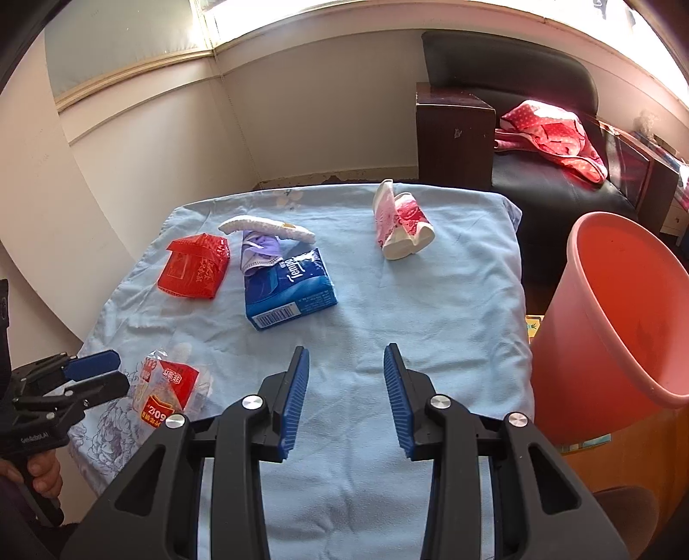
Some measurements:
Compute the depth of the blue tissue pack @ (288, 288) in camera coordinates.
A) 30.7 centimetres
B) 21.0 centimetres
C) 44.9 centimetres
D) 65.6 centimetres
B
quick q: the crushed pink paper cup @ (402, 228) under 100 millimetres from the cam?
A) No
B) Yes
A
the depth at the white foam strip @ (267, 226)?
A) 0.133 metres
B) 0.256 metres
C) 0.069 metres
B
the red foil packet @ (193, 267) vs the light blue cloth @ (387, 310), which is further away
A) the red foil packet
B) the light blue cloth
A
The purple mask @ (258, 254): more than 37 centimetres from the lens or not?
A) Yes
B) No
B
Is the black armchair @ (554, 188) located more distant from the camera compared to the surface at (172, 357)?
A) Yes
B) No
A
